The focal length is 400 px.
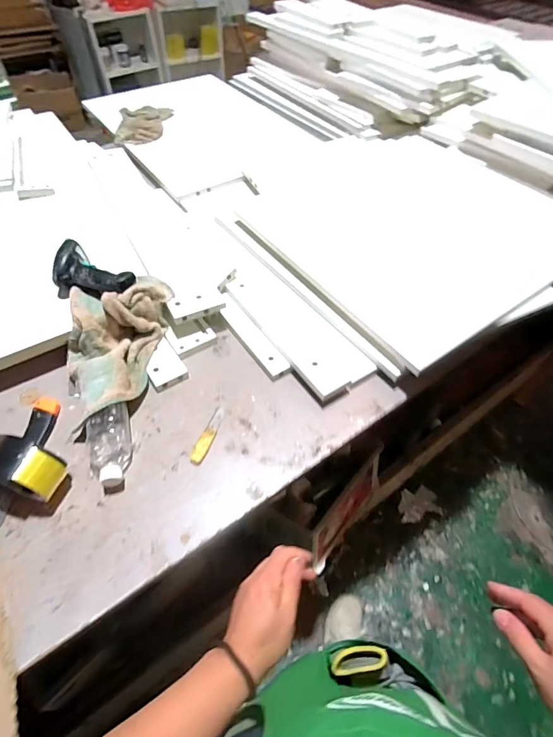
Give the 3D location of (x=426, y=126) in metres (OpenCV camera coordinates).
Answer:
(0.421, -0.680, 1.134)

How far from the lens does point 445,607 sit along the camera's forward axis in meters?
1.203

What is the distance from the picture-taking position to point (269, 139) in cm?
122.1

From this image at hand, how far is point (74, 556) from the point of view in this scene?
539mm

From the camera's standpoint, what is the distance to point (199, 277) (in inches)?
32.04

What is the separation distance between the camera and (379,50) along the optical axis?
119.2cm

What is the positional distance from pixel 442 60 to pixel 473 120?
0.293 m

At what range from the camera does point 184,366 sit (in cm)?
72.4

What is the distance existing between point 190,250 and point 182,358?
0.276 meters

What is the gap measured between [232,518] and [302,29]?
151.3 cm

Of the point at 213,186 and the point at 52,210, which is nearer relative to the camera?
the point at 52,210

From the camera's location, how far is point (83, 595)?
20.24 inches

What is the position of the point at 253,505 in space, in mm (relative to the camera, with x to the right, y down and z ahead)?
(-33, 197, 583)

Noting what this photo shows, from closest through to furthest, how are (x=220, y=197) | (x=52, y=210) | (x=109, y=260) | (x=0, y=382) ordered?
(x=0, y=382) → (x=109, y=260) → (x=52, y=210) → (x=220, y=197)

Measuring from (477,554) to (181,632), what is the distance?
37.67 inches

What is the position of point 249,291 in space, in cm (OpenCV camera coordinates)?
(-5.4, -15.5, 81.4)

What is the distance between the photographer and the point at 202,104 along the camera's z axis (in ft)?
4.508

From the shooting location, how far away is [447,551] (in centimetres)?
131.5

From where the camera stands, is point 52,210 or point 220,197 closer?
point 52,210

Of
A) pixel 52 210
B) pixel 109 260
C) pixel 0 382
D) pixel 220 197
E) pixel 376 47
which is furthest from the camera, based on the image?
pixel 376 47

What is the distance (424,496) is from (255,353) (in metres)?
1.004

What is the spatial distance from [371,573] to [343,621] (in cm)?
18.3

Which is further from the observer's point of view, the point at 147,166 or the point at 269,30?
the point at 269,30
